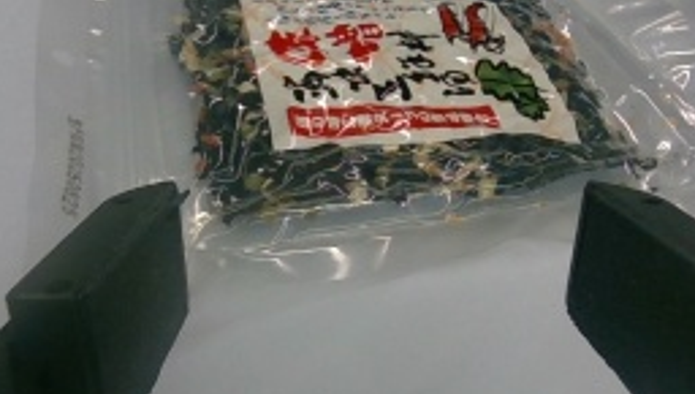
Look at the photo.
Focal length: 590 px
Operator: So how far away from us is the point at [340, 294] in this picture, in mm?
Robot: 180 millimeters
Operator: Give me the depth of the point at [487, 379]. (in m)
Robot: 0.17 meters
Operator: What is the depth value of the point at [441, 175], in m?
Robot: 0.20 meters
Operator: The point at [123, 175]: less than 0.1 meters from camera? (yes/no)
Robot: no
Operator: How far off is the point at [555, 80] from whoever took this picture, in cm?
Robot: 25 centimeters
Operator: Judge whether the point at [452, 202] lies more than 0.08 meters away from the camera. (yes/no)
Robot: yes
